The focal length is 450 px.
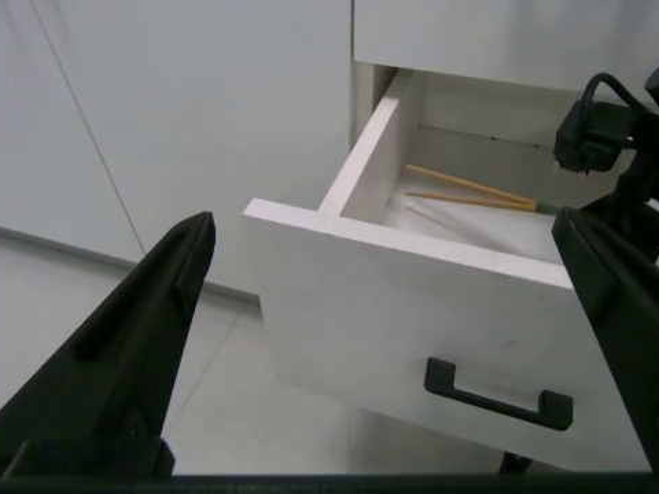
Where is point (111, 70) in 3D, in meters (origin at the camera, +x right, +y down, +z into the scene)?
(-0.260, -0.212, 0.562)

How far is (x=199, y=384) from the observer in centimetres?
75.9

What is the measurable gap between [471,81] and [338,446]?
1.838ft

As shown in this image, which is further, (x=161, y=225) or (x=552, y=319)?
(x=161, y=225)

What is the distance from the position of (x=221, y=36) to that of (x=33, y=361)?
67.2cm

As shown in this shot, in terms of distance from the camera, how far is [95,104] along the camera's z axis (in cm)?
60.9

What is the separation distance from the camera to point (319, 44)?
45.2cm

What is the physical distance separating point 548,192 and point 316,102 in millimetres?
316

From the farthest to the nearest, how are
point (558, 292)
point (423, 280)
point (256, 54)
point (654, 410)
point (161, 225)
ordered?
point (161, 225), point (256, 54), point (423, 280), point (558, 292), point (654, 410)

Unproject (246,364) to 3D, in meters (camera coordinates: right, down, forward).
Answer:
(-0.140, 0.201, 0.777)

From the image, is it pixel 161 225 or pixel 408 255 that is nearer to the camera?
pixel 408 255

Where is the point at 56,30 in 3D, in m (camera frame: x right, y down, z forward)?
(-0.318, -0.253, 0.553)

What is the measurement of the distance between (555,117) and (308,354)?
47.6 centimetres

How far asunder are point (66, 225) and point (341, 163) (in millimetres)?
559

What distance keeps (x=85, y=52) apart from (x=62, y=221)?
365 mm

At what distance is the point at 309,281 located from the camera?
318 millimetres

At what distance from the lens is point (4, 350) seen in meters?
0.83

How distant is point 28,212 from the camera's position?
836mm

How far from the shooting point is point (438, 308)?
292mm

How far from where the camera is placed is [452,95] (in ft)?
2.07

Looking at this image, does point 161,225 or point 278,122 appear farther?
point 161,225

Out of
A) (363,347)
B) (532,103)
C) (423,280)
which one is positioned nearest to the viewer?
(423,280)

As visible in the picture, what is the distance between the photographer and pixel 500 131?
0.64 m
